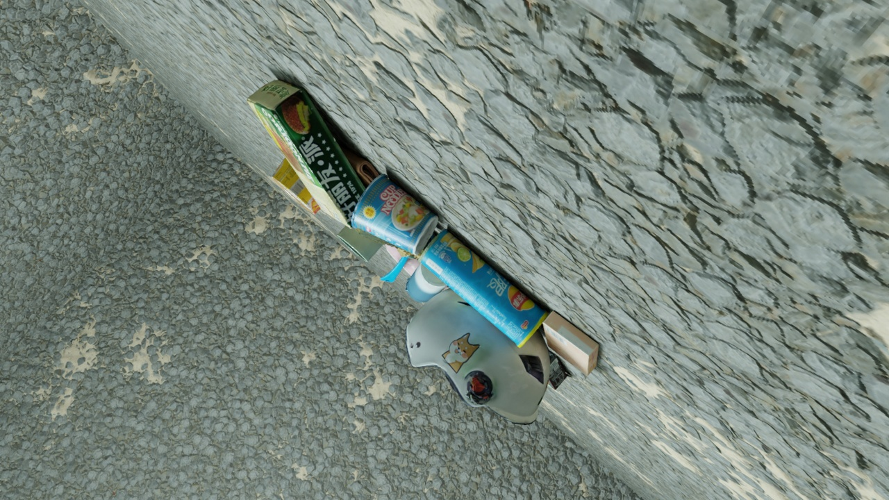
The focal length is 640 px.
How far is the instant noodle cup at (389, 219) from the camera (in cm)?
99.2
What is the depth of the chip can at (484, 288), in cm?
100.0
